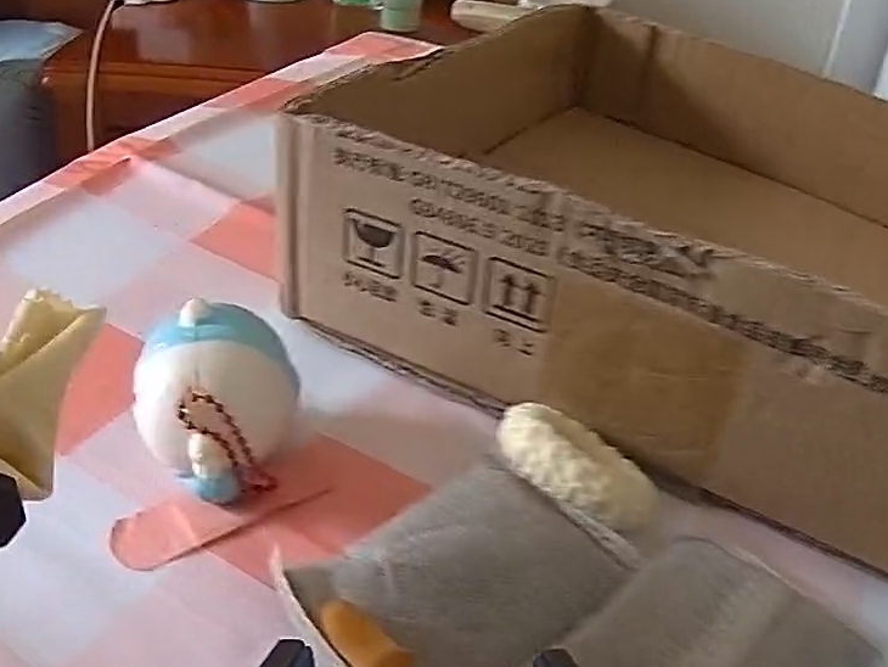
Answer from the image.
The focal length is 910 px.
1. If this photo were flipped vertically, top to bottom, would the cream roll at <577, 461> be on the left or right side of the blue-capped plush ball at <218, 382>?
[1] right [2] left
[1]
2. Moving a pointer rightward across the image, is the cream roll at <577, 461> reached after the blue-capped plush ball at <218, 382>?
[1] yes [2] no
[1]
